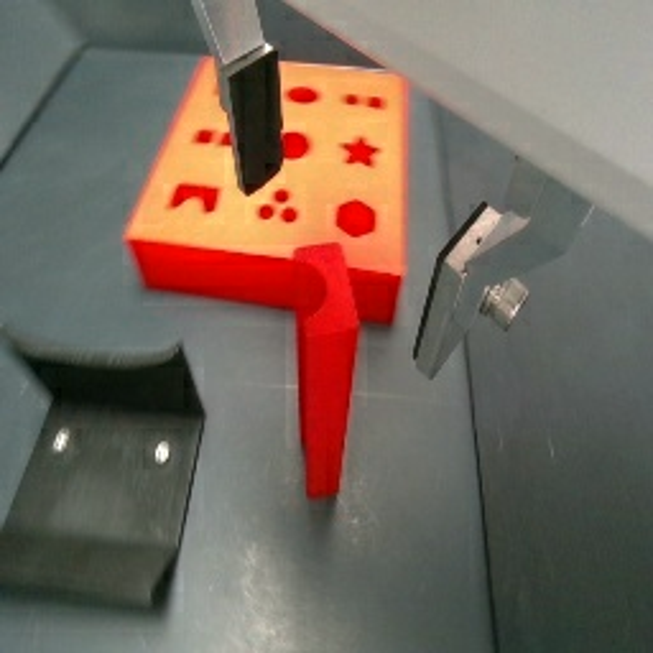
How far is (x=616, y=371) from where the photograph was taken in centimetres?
23.9

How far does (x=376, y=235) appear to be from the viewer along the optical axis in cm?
33.0

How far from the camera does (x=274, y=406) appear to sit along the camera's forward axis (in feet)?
1.031

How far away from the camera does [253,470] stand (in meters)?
0.291

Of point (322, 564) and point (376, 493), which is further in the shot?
point (376, 493)

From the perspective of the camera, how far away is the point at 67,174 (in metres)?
0.436

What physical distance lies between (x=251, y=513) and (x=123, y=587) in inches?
3.33

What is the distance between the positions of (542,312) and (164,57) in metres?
0.537

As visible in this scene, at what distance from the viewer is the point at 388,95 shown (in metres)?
0.427

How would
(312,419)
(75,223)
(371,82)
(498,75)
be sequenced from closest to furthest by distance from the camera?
1. (498,75)
2. (312,419)
3. (75,223)
4. (371,82)

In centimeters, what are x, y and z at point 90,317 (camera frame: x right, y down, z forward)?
(-20.2, -0.6, 35.0)

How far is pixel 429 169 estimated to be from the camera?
449 millimetres

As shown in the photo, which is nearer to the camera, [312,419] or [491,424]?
[312,419]

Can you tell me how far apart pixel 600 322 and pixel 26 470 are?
0.399m

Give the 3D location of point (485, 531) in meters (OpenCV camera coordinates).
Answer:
(0.114, 0.105, 0.269)

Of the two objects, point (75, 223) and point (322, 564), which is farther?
point (75, 223)

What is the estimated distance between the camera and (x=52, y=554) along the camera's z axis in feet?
0.789

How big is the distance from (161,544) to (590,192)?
0.274 m

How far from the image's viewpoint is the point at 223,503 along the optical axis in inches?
11.01

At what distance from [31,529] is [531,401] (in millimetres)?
344

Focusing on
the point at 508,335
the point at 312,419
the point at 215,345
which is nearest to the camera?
the point at 312,419

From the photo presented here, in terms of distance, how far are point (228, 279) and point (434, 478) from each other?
8.09 inches

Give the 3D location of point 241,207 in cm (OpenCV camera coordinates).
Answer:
(-6.7, -7.7, 34.3)
